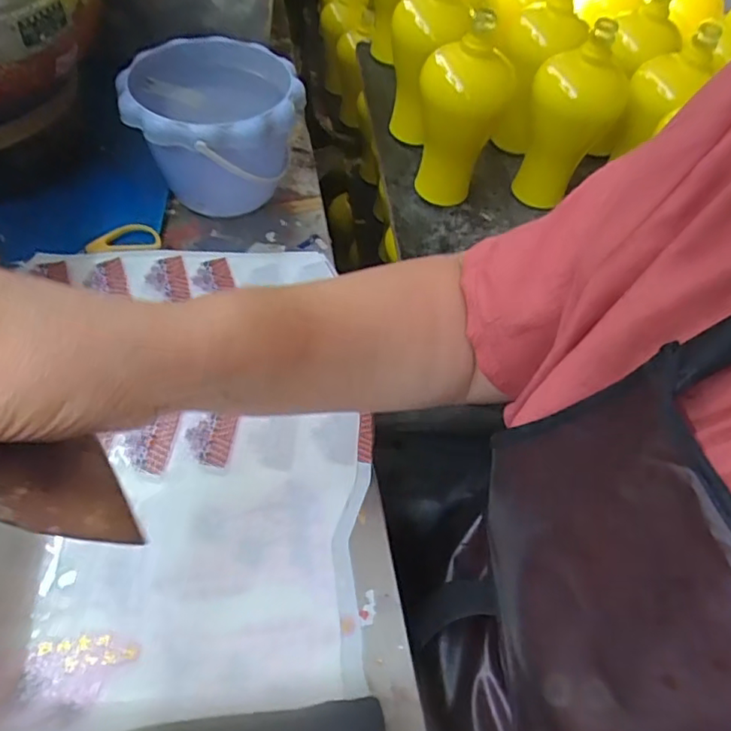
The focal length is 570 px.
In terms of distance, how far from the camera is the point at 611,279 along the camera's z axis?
0.25 metres

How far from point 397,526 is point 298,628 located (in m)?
0.15

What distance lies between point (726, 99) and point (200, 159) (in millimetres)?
390

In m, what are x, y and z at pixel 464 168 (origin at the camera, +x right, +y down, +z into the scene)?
(0.129, -0.257, 0.747)

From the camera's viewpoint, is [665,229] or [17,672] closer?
[665,229]

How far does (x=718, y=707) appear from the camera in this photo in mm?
191

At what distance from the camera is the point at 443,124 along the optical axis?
649 mm

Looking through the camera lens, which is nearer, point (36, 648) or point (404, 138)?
point (36, 648)

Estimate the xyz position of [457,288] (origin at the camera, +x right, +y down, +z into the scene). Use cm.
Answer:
(5.5, -4.6, 34.0)

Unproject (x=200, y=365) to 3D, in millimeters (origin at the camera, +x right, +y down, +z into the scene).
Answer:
(-66, 0, 228)

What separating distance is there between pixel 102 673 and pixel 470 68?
1.980 ft

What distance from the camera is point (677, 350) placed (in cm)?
22.5

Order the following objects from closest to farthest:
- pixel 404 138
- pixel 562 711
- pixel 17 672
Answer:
pixel 562 711, pixel 17 672, pixel 404 138

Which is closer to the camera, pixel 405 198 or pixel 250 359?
pixel 250 359

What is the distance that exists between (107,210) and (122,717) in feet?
1.46

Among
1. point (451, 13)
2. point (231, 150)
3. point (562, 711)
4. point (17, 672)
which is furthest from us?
point (451, 13)

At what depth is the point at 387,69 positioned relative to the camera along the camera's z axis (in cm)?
95.5

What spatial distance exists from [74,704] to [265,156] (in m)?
0.42

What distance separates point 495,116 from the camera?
0.67m

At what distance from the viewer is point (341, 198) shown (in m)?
1.21

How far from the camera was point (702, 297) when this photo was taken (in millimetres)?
216

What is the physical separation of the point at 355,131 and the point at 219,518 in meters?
1.09

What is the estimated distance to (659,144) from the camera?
0.23 m
